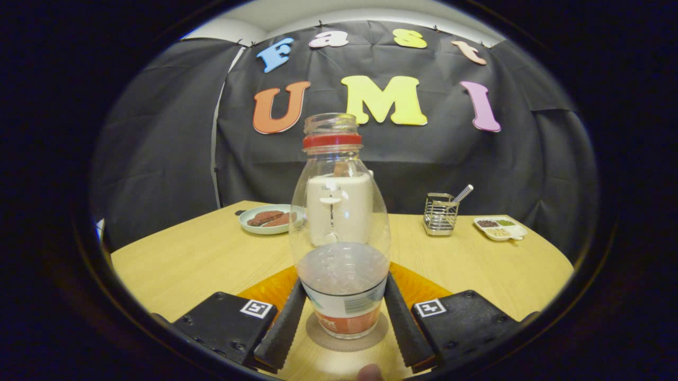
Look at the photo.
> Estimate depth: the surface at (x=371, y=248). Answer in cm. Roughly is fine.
The depth is 9 cm.
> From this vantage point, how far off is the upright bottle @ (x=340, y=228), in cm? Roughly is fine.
The upright bottle @ (x=340, y=228) sits about 8 cm away.
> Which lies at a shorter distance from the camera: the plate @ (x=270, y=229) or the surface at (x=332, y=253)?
That's the surface at (x=332, y=253).
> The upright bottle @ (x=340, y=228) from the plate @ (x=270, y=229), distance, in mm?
Approximately 347 mm.
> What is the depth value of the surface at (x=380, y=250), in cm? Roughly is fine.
Close to 9 cm.
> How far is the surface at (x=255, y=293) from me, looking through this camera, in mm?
That's 82 mm.
